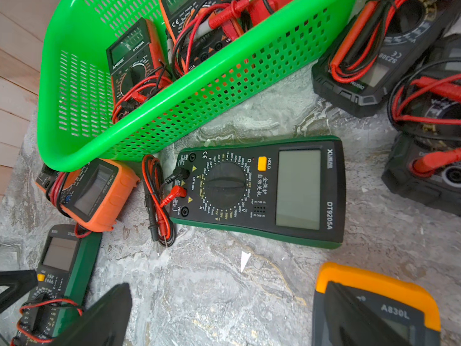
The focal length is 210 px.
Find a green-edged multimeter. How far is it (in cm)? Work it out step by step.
Pixel: (269, 190)
Endpoints: (189, 175), (345, 194)
Size in the image = sqrt((345 - 189)**2 + (194 - 175)**2) = 157 px
Real size ~ 14.9 cm
Distance = focal length * real size / size in the image = 210 * 14.9 / 157 = 19.9 cm
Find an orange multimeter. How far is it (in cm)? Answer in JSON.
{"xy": [398, 302], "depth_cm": 13.3}
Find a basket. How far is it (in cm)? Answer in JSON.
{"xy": [78, 136], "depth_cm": 26.1}
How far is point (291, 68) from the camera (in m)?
0.215
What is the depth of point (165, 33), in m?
0.326
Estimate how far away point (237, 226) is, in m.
0.194
